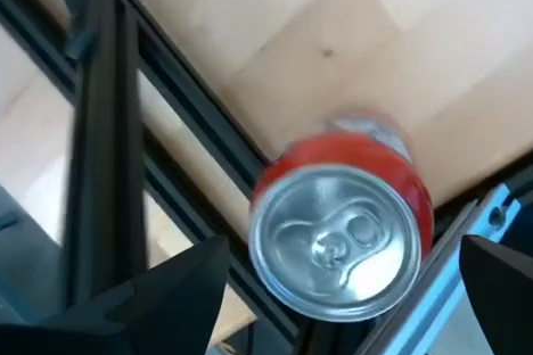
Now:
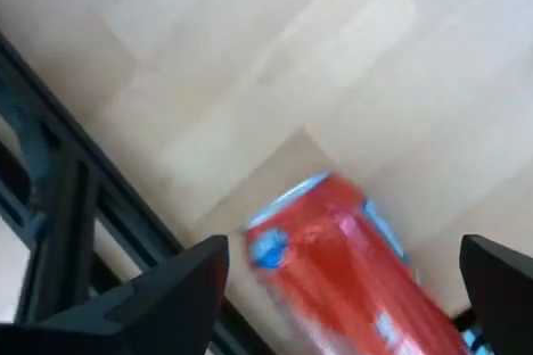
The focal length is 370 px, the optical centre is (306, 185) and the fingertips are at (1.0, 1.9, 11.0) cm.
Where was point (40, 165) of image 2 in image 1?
out of view
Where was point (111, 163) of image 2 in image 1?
[143, 7]
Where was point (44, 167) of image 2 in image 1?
out of view
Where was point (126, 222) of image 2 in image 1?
[166, 68]
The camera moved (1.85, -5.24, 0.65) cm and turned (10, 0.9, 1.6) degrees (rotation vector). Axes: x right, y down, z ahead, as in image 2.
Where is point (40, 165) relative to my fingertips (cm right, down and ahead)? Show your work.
Match in image 1: out of view, so can't triangulate
Estimated depth ≈ 22.2 cm
Right of the camera = (x - centre x) × depth / focal length = (40 - 306) × 22.2 / 370 = -16.0 cm
Down from the camera = (y - centre y) × depth / focal length = (165 - 185) × 22.2 / 370 = -1.2 cm
From the fingertips = (right, down, depth) - fingertips = (-16.0, -1.2, 22.2) - (1.0, 1.9, 11.0) = (-17.0, -3.1, 11.2) cm
Would the fingertips close on that exact spot? no
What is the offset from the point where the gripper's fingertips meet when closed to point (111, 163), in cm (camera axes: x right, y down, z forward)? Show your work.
Match in image 1: (143, 7)
Lens distortion: small
Without the rotation = (143, 7) rotated by (-10, -0.9, -1.6) degrees = (143, 84)
Disparity in y = 84 - 163 = -79 px
Pixels from centre = 84 - 185 = -101 px
Depth = (focal length × move down - pixels from centre × move ahead) / disparity = (370 × (-5.24) - (-101) × 0.65) / (-79) = (-1938.8 - (-65.65)) / (-79) = -1873.15 / (-79) = 23.7 cm
Right of the camera = (x - centre x) × depth / focal length = (111 - 306) × 23.7 / 370 = -12.5 cm
Down from the camera = (y - centre y) × depth / focal length = (163 - 185) × 23.7 / 370 = -1.4 cm
From the fingertips = (right, down, depth) - fingertips = (-12.5, -1.4, 23.7) - (1.0, 1.9, 11.0) = (-13.5, -3.3, 12.7) cm
Would the fingertips close on that exact spot? no
